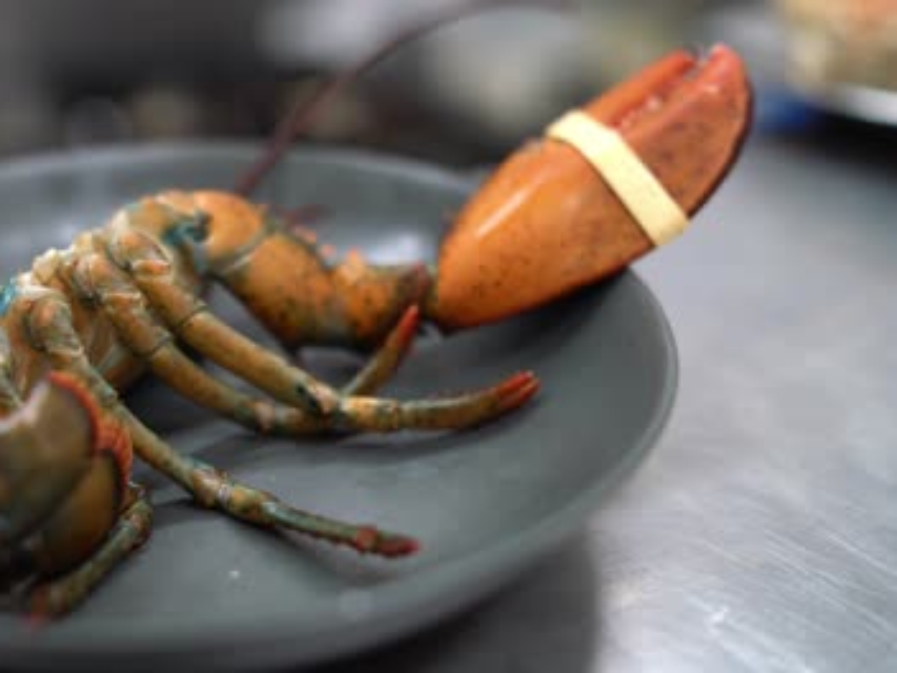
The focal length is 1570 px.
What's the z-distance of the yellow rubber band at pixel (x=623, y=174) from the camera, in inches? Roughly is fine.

17 in

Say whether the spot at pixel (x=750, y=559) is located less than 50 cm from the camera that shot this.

yes

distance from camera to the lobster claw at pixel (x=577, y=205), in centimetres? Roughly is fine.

43 cm

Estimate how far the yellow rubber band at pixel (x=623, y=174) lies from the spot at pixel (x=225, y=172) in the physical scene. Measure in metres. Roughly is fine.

0.15 m

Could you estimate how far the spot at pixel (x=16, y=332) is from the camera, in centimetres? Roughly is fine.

39 cm

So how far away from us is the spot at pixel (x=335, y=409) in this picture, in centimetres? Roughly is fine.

41 cm

